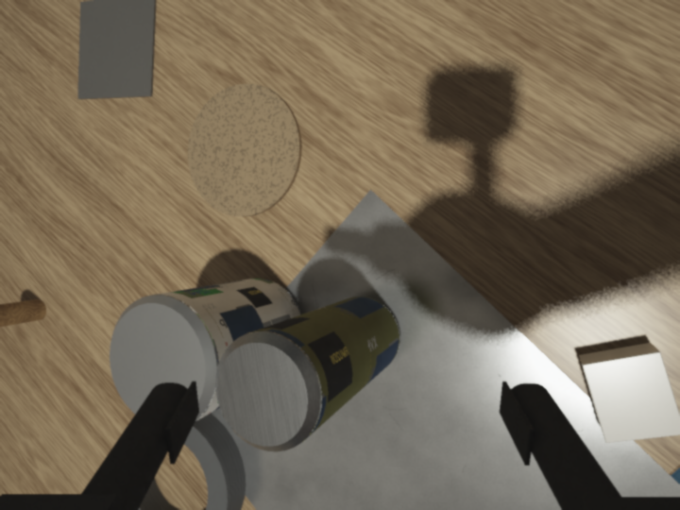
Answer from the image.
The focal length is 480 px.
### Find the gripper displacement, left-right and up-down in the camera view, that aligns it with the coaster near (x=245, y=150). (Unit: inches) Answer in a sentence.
It needs 3.0 inches left and 1.6 inches up.

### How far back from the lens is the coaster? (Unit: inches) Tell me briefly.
14.1 inches from the camera.

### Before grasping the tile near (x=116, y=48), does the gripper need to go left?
yes

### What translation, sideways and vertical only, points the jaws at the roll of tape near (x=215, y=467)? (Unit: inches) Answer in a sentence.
Move the gripper 3.8 inches left and 7.0 inches down.

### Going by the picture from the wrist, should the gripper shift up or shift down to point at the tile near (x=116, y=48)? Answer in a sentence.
Head up to aim at the tile near (x=116, y=48).

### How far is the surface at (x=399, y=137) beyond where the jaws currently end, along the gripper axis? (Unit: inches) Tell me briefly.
8.4 inches in the pointing direction.

